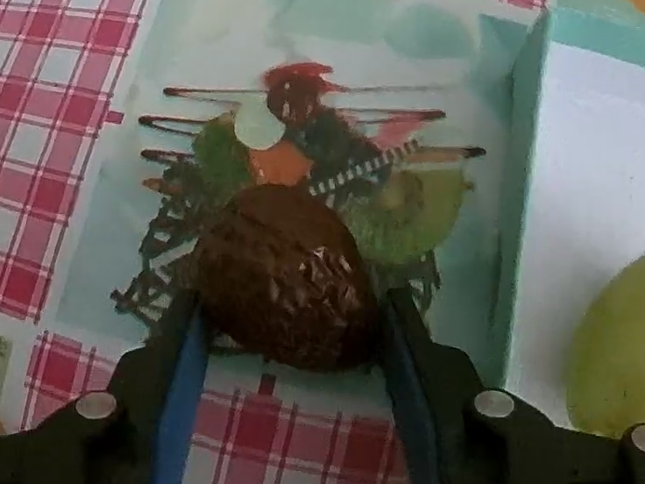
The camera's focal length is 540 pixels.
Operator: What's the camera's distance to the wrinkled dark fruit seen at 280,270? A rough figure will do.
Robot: It's about 10 cm away.
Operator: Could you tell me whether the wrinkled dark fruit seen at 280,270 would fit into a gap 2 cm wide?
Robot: no
